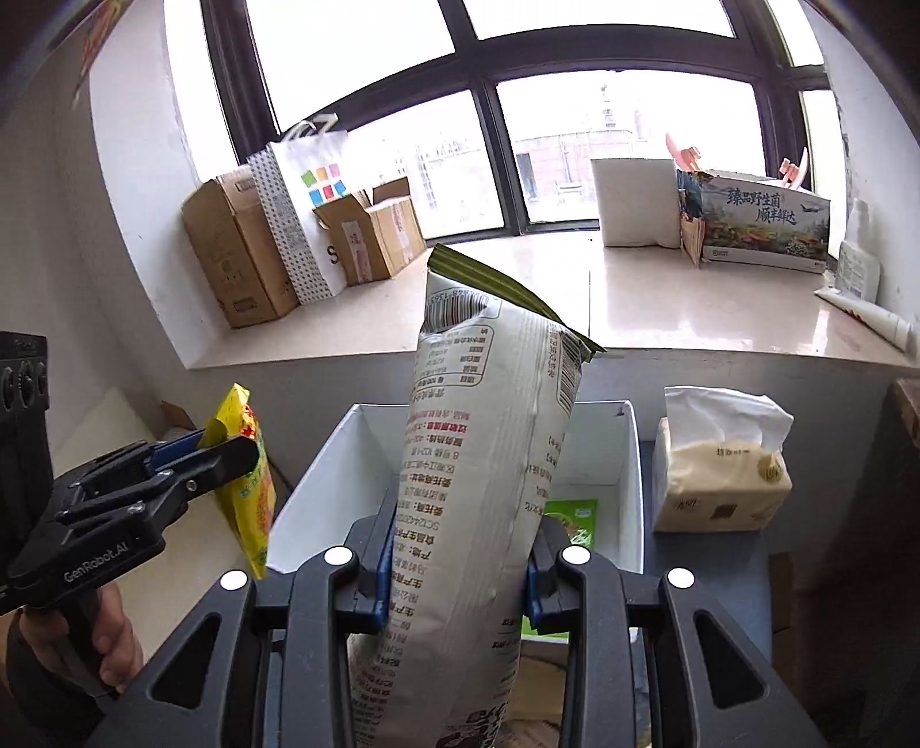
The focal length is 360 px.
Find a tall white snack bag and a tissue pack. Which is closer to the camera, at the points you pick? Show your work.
Tall white snack bag: pixel (489, 460), depth ≈ 8.2 cm
Tissue pack: pixel (718, 472), depth ≈ 24.1 cm
Depths: 8.2 < 24.1
Answer: tall white snack bag
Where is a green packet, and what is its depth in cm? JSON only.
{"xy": [572, 518], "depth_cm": 33.2}
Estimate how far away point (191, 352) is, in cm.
73.6
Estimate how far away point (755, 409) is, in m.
0.217
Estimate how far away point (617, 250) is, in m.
0.582
